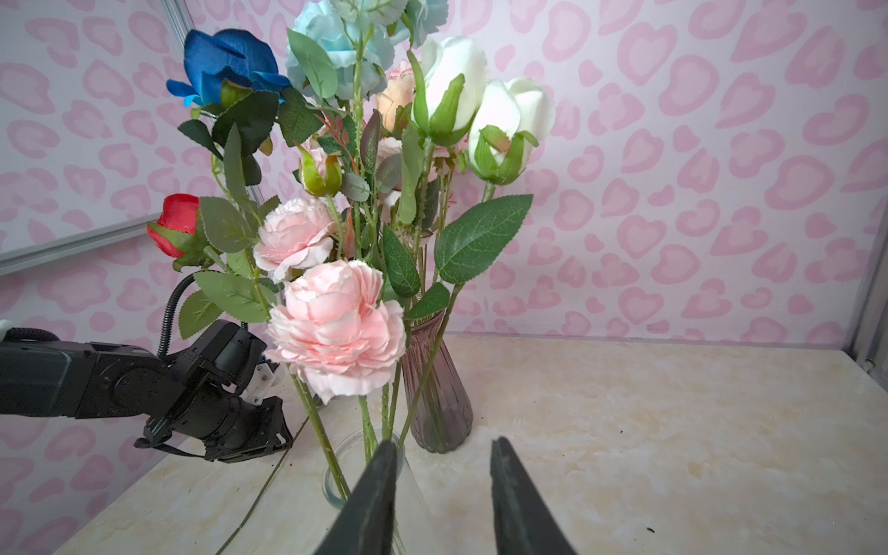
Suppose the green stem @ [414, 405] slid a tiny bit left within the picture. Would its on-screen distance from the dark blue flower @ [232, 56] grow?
No
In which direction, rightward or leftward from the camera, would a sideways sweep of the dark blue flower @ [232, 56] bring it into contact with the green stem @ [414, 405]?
Rightward
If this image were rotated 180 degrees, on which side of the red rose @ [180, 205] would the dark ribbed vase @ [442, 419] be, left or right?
Left
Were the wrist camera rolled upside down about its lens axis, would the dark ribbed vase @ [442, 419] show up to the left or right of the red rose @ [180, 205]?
Left
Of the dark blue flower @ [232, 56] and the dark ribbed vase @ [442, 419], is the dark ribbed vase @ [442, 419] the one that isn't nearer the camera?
Yes
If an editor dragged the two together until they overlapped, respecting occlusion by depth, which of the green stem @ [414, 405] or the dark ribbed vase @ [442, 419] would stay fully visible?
The green stem
